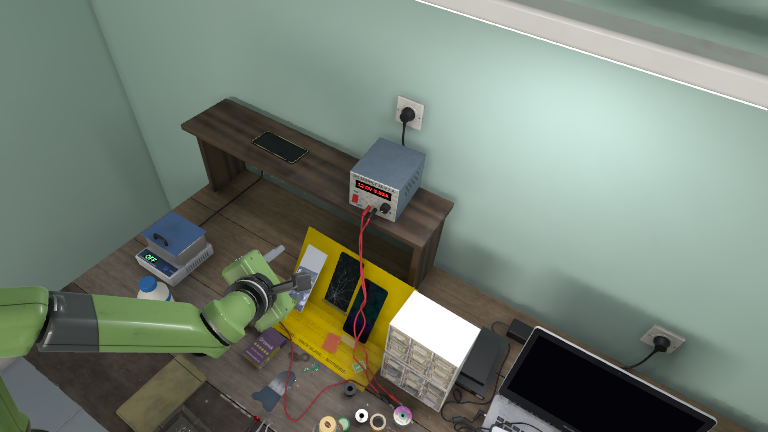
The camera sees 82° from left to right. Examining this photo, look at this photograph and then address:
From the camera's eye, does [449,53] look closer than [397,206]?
Yes

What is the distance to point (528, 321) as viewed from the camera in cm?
117.9

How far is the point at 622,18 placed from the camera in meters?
0.502

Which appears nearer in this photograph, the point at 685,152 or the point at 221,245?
the point at 685,152

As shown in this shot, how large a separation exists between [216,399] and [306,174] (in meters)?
0.559

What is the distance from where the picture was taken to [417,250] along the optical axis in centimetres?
104.3

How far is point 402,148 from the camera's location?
104.4 cm

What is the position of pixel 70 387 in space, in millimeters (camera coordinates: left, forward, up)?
(693, 971, -379)

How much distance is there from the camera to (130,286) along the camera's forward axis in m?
1.156

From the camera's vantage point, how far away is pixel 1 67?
1.307m

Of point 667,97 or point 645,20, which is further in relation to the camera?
point 667,97

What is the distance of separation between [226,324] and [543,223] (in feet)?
2.449

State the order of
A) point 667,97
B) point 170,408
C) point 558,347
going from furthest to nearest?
point 170,408 → point 558,347 → point 667,97

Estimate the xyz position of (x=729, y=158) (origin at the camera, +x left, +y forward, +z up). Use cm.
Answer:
(-57.5, 73.2, 9.6)

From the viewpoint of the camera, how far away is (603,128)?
0.811 meters

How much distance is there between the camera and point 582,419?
0.918 m

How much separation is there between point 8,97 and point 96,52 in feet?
1.011

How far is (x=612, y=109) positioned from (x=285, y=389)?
0.887 m

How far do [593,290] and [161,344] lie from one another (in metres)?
0.943

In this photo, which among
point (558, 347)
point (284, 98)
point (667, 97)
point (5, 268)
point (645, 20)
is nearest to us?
point (645, 20)

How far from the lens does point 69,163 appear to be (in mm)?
1610

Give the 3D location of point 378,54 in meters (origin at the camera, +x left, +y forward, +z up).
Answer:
(0.012, 0.973, 0.358)

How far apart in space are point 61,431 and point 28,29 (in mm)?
1371
